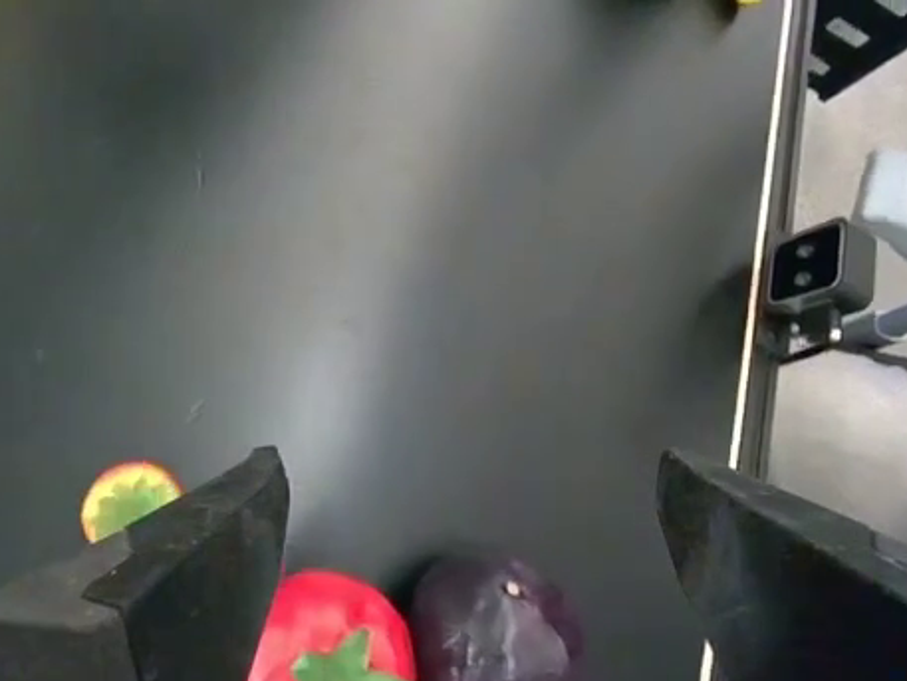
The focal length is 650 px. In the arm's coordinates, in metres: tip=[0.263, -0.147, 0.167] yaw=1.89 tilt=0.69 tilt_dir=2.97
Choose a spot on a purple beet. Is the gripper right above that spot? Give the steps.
Purple beet: at (499, 644)
Going straight down, the gripper lands at: (293, 505)
Error right in the picture ≈ 0.064 m
Error up in the picture ≈ -0.049 m
Picture right, in the arm's axes = (cos(yaw), sin(yaw)) = (cos(1.89), sin(1.89)) = (-0.314, 0.949)
Picture up, in the arm's axes = (-sin(yaw), cos(yaw)) = (-0.949, -0.314)
Move = error right · picture right + error up · picture up = 0.064 · (-0.314, 0.949) + (-0.049) · (-0.949, -0.314) = (0.026, 0.076) m
Goal = tip + move = (0.263, -0.147) + (0.026, 0.076) = (0.289, -0.071) m
Distance to move = √(0.026² + 0.076²) = 0.080 m
Lined up (within 0.02 m)? 0.080 ≥ 0.02, so no
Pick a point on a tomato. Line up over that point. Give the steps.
Tomato: at (330, 668)
Going straight down, the gripper lands at: (293, 505)
Error right in the picture ≈ 0.002 m
Error up in the picture ≈ -0.051 m
Picture right, in the arm's axes = (cos(yaw), sin(yaw)) = (cos(1.89), sin(1.89)) = (-0.314, 0.949)
Picture up, in the arm's axes = (-sin(yaw), cos(yaw)) = (-0.949, -0.314)
Move = error right · picture right + error up · picture up = 0.002 · (-0.314, 0.949) + (-0.051) · (-0.949, -0.314) = (0.048, 0.018) m
Goal = tip + move = (0.263, -0.147) + (0.048, 0.018) = (0.311, -0.129) m
Distance to move = √(0.048² + 0.018²) = 0.051 m
Lined up before moving (within 0.02 m)? 0.051 ≥ 0.02, so no
